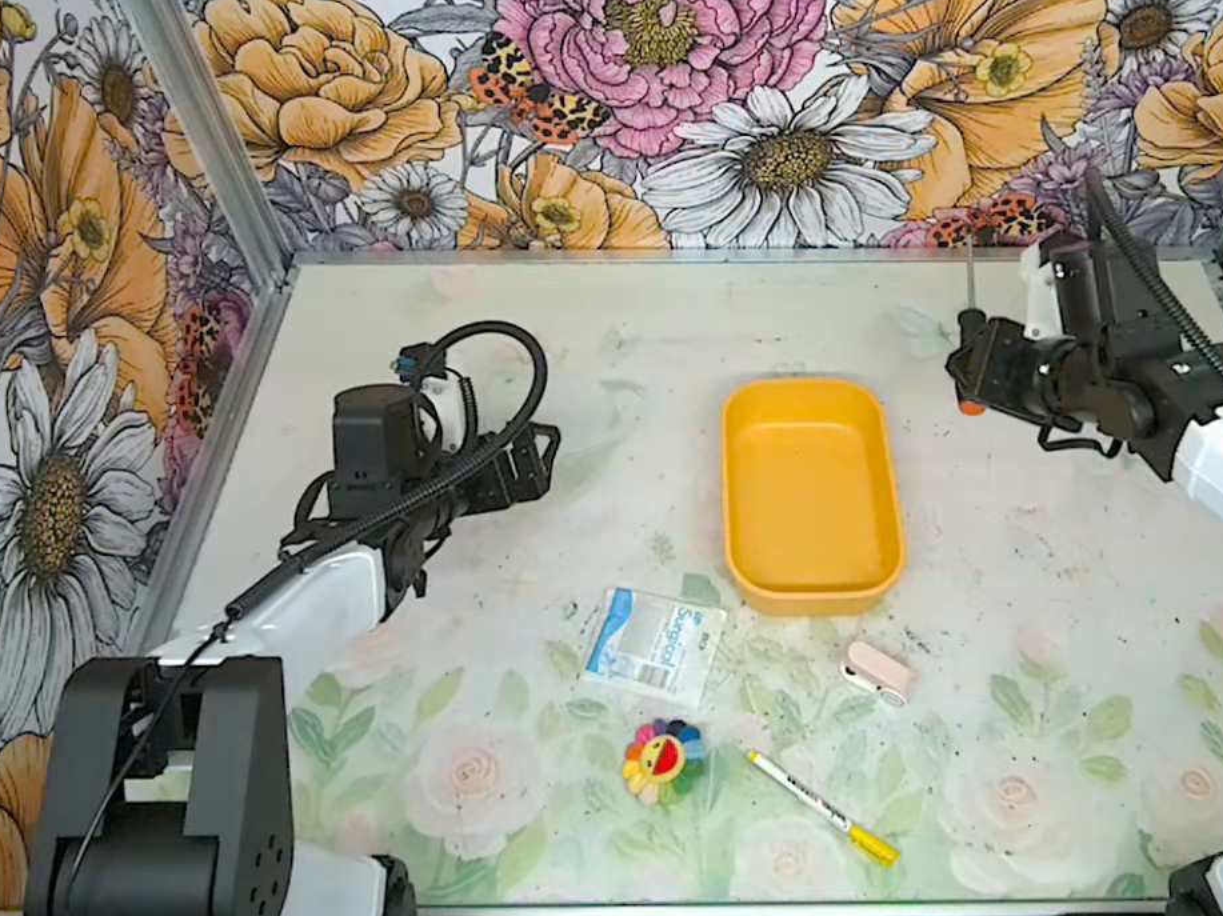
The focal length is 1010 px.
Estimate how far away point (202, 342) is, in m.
1.124
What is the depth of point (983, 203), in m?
1.234
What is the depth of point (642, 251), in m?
1.276
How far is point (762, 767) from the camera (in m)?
0.849
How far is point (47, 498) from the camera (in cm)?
85.8
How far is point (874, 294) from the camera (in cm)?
121.8
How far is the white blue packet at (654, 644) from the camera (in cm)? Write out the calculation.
Actual size ≈ 8.7 cm
Edges: (640, 692), (668, 597)
Size in pixels = √((668 − 640)² + (692 − 597)²) = 99 px
Depth = focal length × actual size / size in pixels = 1010 × 8.7 / 99 = 88.8 cm
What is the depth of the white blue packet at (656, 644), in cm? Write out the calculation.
Actual size ≈ 10.9 cm
Edges: (598, 626), (713, 661)
Size in pixels = √((713 − 598)² + (661 − 626)²) = 120 px
Depth = focal length × actual size / size in pixels = 1010 × 10.9 / 120 = 91.7 cm
